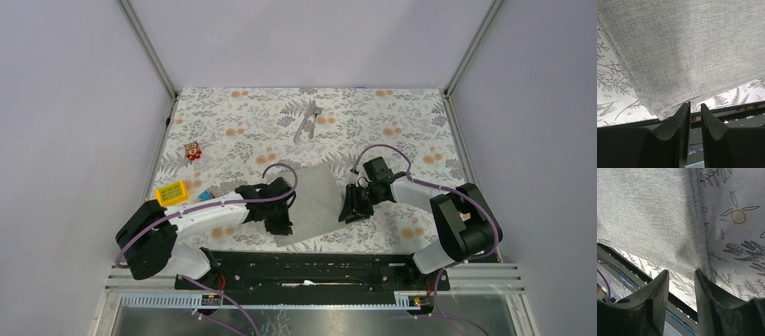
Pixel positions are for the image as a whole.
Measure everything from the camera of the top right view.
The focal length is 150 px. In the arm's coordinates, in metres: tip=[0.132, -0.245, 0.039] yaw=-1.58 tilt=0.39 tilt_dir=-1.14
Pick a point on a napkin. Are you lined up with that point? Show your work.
Napkin: at (705, 53)
Going straight down, the gripper lands at: (685, 85)
Offset right in the image: about 0.023 m
Offset up in the image: about 0.037 m
Image right, in the arm's axes = (cos(yaw), sin(yaw)) = (cos(-1.58), sin(-1.58)) = (-0.009, -1.000)
Image up, in the arm's axes = (-sin(yaw), cos(yaw)) = (1.000, -0.009)
Move = offset right * image right + offset up * image up = 0.023 * (-0.009, -1.000) + 0.037 * (1.000, -0.009) = (0.037, -0.023) m
Goal = tip + move = (0.132, -0.245) + (0.037, -0.023) = (0.169, -0.268) m
Distance to move = sqrt(0.037^2 + (-0.023)^2) = 0.044 m
Lined up (within 0.02 m)? 0.044 >= 0.02, so no
